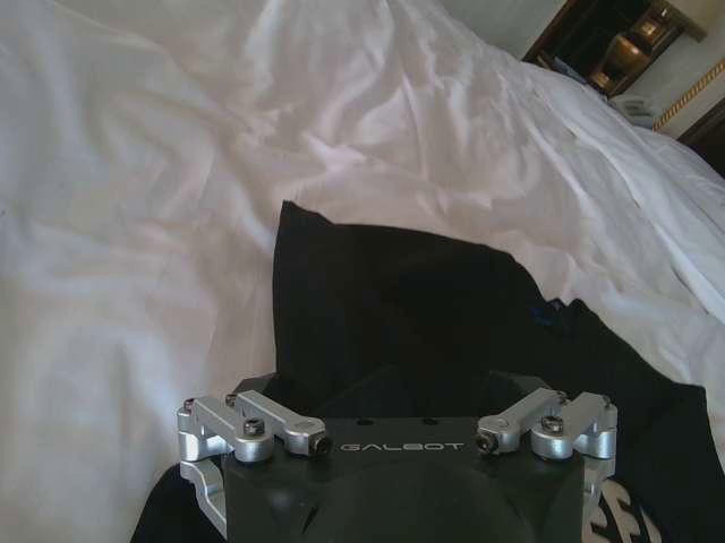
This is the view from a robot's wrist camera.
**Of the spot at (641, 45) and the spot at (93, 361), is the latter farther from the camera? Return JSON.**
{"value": false}

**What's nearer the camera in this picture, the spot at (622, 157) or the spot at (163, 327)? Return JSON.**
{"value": "spot at (163, 327)"}

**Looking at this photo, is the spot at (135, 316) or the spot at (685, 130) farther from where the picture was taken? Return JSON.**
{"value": "spot at (685, 130)"}

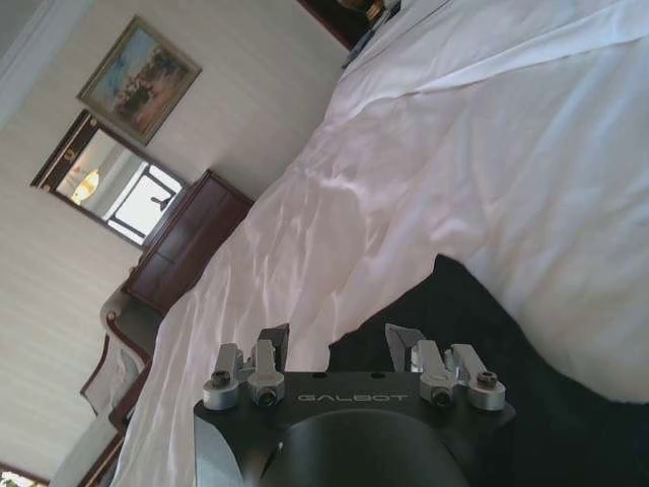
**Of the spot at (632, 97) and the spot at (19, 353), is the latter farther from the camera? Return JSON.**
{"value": true}

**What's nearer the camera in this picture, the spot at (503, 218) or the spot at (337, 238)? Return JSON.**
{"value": "spot at (503, 218)"}

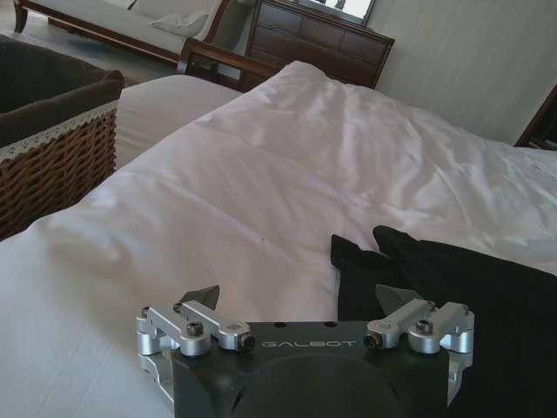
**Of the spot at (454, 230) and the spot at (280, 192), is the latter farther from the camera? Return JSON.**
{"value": false}

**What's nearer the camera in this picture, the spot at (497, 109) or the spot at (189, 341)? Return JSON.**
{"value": "spot at (189, 341)"}

